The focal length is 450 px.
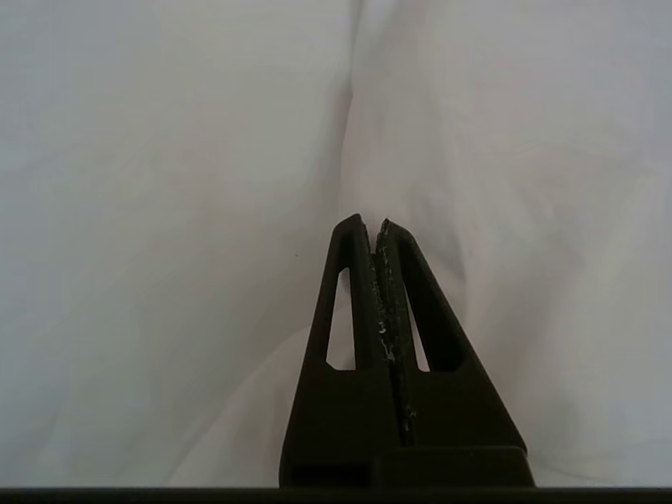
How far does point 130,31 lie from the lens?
160mm

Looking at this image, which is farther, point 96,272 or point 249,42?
point 249,42

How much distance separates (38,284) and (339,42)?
0.135 metres

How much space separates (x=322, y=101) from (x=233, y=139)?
0.037 metres

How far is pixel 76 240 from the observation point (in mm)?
140

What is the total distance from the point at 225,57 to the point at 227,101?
1.8 cm

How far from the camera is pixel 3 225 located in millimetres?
136

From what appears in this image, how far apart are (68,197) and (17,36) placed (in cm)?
5.9

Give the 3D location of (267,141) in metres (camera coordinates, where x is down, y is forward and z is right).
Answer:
(-0.040, 0.163, -0.024)

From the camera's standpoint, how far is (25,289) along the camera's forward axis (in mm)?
136

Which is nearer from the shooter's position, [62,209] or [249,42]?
[62,209]

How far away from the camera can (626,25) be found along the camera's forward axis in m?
0.173

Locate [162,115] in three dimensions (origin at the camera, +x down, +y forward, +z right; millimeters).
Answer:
(-47, 155, -59)

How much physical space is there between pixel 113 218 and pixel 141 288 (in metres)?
0.024

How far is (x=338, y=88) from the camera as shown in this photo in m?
0.173

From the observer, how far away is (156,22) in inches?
6.42

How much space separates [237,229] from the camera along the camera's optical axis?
0.511ft

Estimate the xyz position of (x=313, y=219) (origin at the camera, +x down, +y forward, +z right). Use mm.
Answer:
(-12, 163, -8)

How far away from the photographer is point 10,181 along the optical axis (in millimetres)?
139

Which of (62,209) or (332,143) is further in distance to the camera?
(332,143)

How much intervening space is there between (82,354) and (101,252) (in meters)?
0.033
